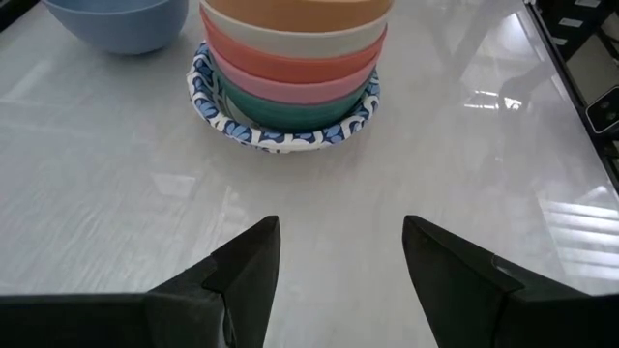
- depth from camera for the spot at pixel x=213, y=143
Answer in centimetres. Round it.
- Maybe 31 centimetres.
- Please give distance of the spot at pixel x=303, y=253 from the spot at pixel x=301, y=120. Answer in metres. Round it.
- Around 0.11 metres, point to point.
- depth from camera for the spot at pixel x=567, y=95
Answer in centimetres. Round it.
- Looks like 41 centimetres.
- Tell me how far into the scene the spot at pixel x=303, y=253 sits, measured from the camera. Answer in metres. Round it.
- Depth: 0.26 metres.
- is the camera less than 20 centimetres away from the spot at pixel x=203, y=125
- No
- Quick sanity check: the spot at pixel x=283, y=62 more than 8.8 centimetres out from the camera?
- Yes
